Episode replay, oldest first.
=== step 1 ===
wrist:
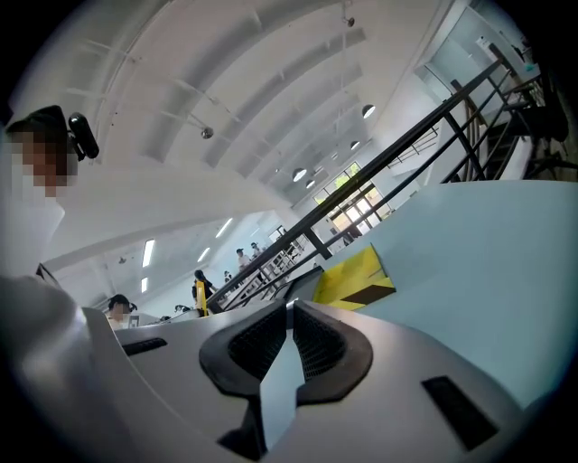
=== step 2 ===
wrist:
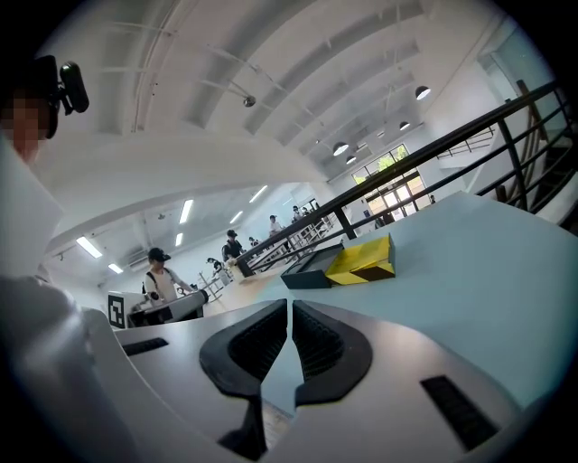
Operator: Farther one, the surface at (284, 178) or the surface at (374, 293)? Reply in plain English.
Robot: My answer is the surface at (284, 178).
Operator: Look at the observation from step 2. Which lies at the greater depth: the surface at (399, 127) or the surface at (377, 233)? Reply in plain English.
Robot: the surface at (399, 127)
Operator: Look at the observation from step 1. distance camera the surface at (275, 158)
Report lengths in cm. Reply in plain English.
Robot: Maybe 460 centimeters.
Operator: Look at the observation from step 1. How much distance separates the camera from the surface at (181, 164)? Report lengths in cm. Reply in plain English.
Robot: Somewhere near 227 centimeters.
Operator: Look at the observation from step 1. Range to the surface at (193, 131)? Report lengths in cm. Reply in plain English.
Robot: 199 centimeters.
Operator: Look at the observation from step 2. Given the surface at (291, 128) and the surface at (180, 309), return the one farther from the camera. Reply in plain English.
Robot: The surface at (291, 128) is deeper.
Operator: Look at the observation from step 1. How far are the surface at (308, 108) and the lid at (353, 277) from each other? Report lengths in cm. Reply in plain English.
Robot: Looks like 498 centimeters.
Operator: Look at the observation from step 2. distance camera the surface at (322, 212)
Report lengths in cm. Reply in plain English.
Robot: Depth: 94 centimeters.
